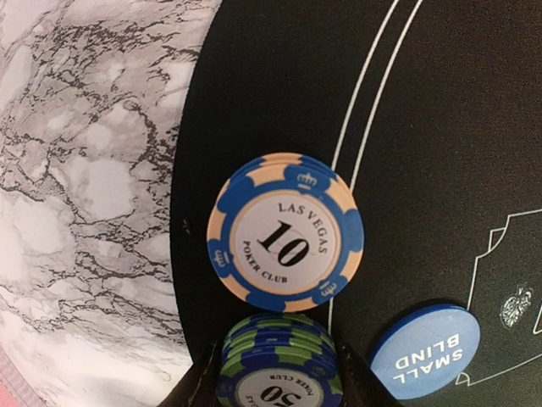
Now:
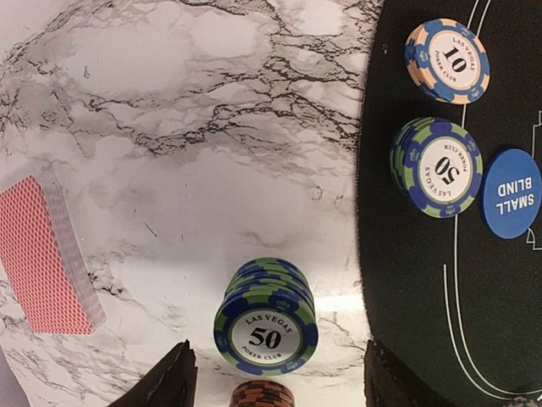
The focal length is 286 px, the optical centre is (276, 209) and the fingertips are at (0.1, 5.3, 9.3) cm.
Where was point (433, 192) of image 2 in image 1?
out of view
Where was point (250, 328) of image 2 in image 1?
out of view
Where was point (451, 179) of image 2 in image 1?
[289, 403]
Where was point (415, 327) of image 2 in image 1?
out of view
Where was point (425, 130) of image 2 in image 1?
[236, 362]
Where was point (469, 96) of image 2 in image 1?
[316, 297]
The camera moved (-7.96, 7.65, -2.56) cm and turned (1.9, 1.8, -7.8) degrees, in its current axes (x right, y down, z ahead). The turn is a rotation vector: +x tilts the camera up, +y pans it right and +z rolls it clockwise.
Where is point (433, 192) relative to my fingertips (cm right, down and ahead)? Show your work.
In image 1: out of view, so can't triangulate
Estimated depth ≈ 10.5 cm
Right of the camera ≈ 6.4 cm
Down from the camera ≈ -0.7 cm
Offset = (right, down, depth) - fingertips = (6.4, -0.7, 10.5) - (0.1, 5.3, 9.3) = (6.3, -6.0, 1.2) cm
Between the fingers? no
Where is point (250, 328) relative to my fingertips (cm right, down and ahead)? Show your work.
In image 1: out of view, so can't triangulate
Estimated depth ≈ 9.9 cm
Right of the camera ≈ -1.0 cm
Down from the camera ≈ 4.4 cm
Offset = (right, down, depth) - fingertips = (-1.0, 4.4, 9.9) - (0.1, 5.3, 9.3) = (-1.1, -0.9, 0.6) cm
Between the fingers? maybe
